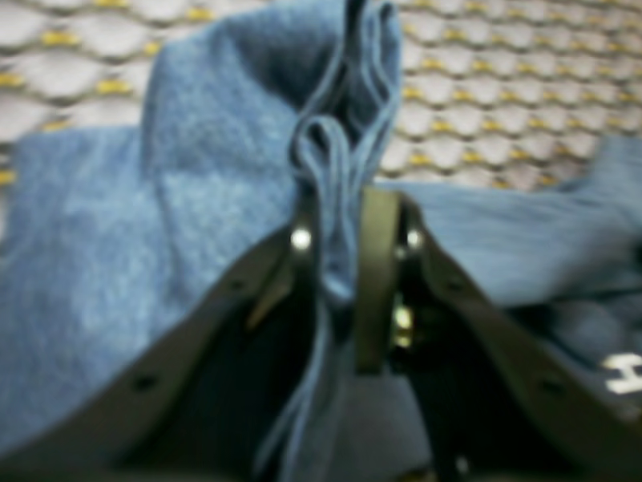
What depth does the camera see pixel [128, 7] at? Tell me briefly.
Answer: The z-distance from the camera to pixel [128, 7] is 195 millimetres.
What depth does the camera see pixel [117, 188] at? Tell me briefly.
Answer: The z-distance from the camera to pixel [117, 188] is 143 millimetres.
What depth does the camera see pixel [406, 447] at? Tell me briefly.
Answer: The z-distance from the camera to pixel [406, 447] is 172 millimetres.
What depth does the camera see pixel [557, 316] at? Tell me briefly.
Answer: The z-distance from the camera to pixel [557, 316] is 203 millimetres.
